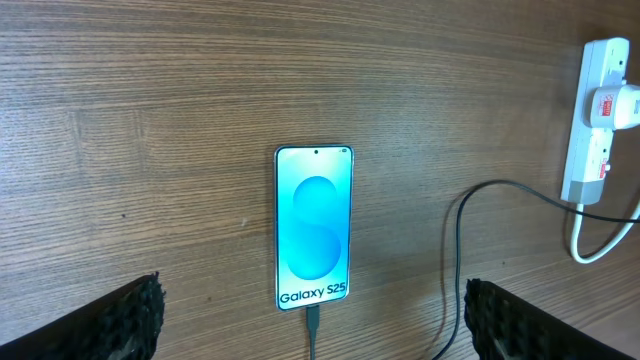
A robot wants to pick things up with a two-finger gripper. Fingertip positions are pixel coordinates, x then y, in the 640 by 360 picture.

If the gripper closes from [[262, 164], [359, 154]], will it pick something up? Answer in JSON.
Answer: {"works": false, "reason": "slips"}

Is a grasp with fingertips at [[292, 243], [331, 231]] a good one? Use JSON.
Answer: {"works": false, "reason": "too_narrow"}

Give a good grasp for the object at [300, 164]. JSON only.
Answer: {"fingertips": [[263, 235], [356, 223]]}

